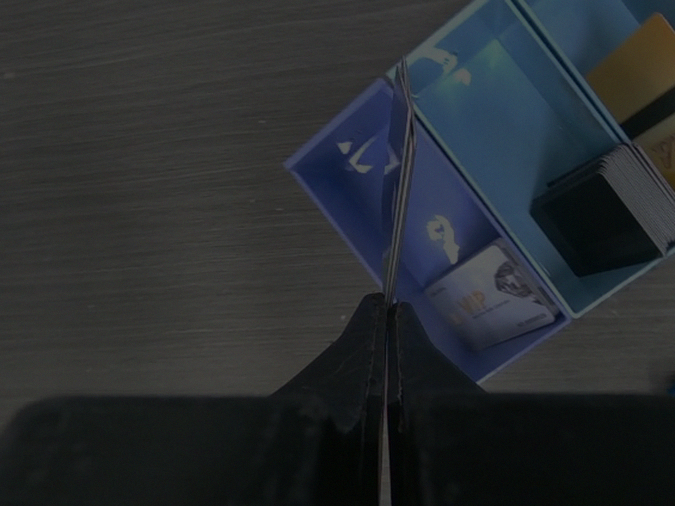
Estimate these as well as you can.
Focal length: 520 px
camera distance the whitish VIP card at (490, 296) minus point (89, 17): -4.5 in
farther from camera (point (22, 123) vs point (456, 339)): point (22, 123)
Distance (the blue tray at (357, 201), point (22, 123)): 11.2 in
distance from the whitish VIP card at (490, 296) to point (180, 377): 10.0 in
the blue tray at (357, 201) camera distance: 14.2 in
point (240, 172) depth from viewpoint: 15.5 in
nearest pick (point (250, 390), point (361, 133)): point (361, 133)
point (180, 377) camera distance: 16.6 in
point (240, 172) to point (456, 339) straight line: 7.8 in
